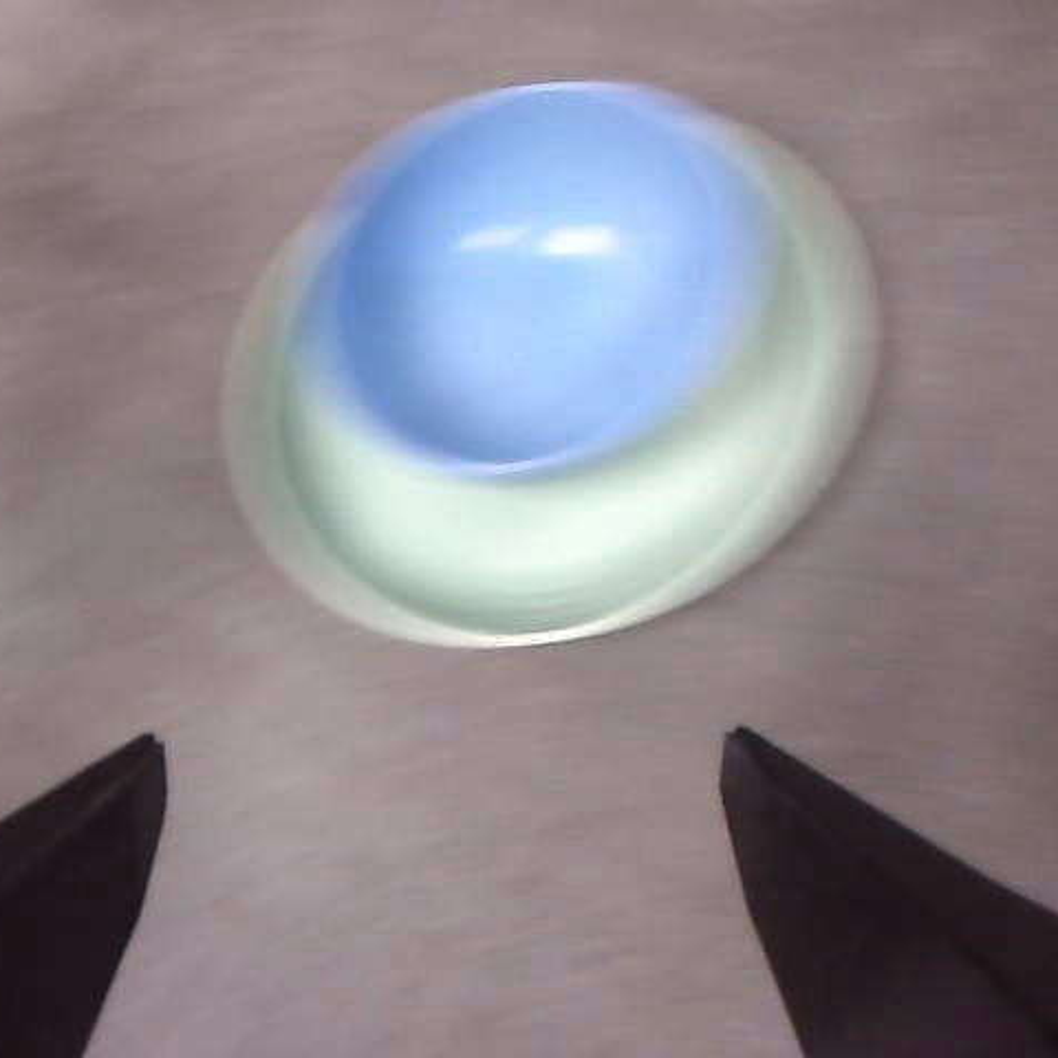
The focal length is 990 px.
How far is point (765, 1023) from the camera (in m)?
0.275
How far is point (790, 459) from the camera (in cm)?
31.2
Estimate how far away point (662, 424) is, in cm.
33.8
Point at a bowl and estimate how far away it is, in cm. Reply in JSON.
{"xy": [536, 274], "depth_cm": 36.9}
